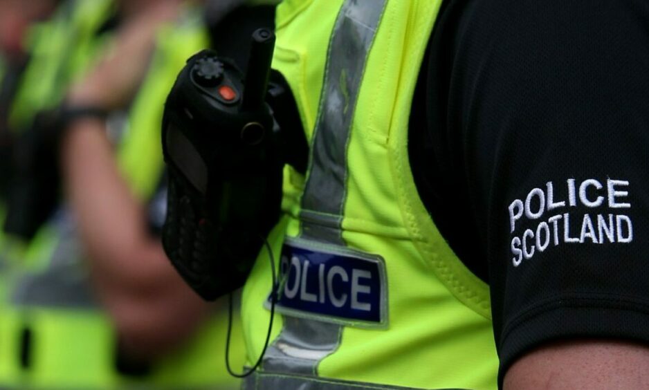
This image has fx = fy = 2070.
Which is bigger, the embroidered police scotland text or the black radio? black radio
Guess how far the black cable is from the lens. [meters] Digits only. 1.5
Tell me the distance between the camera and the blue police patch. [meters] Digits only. 1.4
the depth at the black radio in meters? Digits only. 1.4
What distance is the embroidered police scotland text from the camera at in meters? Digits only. 1.2
